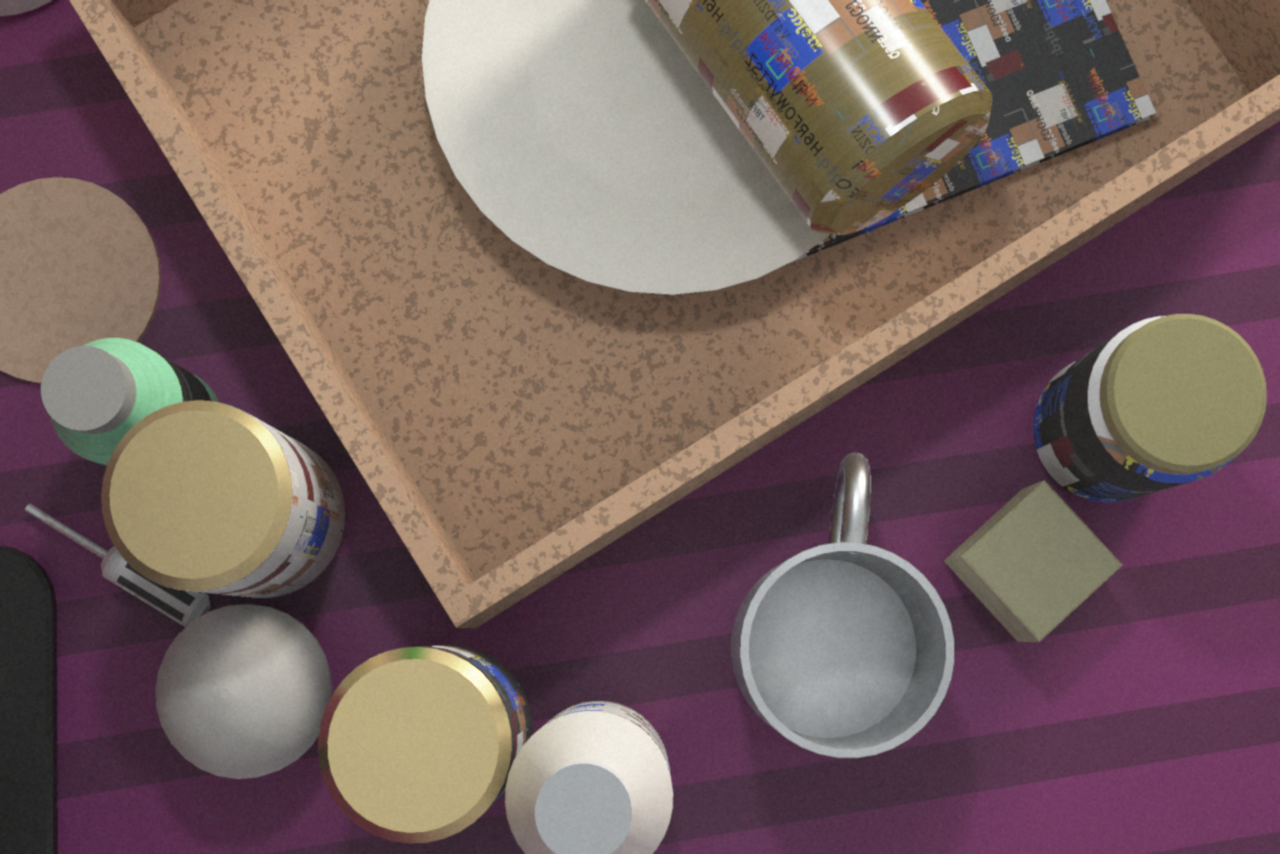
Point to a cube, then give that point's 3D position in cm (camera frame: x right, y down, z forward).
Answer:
[1033,563], at (15.1, 5.2, 71.5)

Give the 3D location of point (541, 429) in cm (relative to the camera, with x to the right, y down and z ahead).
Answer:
(-4.0, 0.1, 76.3)

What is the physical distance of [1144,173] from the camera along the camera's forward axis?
700mm

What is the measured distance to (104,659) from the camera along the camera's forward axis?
0.756m

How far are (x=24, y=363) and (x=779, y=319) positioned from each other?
1.018 ft

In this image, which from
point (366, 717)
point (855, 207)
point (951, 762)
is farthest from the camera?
point (951, 762)

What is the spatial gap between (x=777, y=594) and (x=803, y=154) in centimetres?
18.3

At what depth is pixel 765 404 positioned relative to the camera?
0.691 metres

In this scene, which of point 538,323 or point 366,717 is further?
point 538,323

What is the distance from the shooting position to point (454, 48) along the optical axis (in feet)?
2.466

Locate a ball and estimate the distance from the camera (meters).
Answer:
(243, 691), 0.689 meters

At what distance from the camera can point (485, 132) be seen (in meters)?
0.750

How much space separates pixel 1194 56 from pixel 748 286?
21.1 cm

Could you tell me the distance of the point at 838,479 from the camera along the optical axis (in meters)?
0.730

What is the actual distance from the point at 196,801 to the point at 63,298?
213 millimetres

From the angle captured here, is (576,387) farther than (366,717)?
Yes

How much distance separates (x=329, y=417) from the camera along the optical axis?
2.267 ft

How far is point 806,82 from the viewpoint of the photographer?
0.671 meters

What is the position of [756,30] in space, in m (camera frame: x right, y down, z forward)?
(0.042, -0.144, 0.678)
